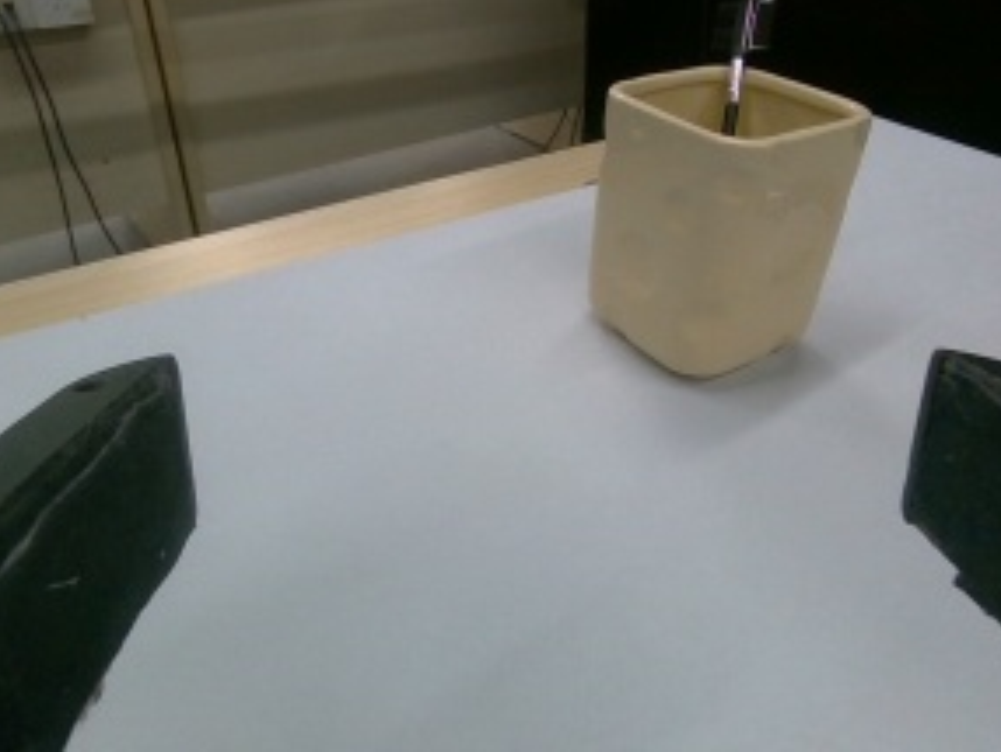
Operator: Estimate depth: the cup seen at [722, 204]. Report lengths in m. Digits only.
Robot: 0.273
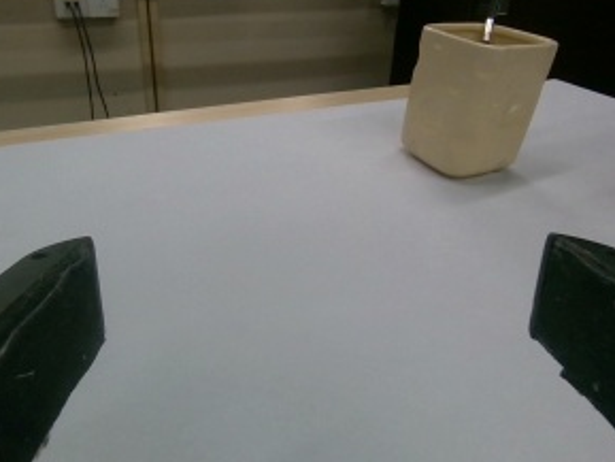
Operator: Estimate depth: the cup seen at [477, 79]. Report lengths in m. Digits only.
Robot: 0.337
